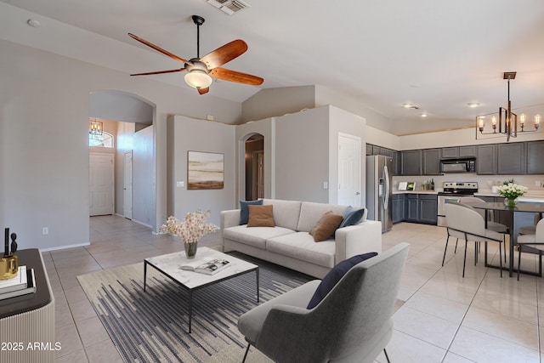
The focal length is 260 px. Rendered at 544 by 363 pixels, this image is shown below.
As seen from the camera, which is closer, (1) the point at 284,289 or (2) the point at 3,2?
(1) the point at 284,289

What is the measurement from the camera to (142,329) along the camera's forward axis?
6.97 feet

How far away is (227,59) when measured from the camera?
3.05 metres

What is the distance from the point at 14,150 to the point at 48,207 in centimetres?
101

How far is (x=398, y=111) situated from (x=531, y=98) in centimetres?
257

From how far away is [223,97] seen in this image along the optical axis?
267 inches

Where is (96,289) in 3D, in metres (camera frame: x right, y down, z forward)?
(-1.95, 1.20, 2.85)

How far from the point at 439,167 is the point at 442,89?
2.85 meters

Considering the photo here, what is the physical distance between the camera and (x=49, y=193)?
14.4 feet

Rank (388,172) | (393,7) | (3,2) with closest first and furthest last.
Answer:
(393,7)
(3,2)
(388,172)

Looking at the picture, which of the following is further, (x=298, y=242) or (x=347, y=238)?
(x=298, y=242)

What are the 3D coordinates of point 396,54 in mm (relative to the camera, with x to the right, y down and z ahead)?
(1862, -1894, 3848)

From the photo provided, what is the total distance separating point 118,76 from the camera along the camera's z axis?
5098mm

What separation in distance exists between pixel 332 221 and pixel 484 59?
329 cm

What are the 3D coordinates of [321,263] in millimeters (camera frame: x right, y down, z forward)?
(554, 909, 2867)

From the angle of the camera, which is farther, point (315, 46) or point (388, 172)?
point (388, 172)

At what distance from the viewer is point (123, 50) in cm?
468

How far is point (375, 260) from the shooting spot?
1.12 metres

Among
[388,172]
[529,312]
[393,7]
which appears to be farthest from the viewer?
[388,172]

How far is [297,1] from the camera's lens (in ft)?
9.52

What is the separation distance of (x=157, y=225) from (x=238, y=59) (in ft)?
12.7

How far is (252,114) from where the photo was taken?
689 cm

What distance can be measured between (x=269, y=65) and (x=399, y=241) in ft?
13.9
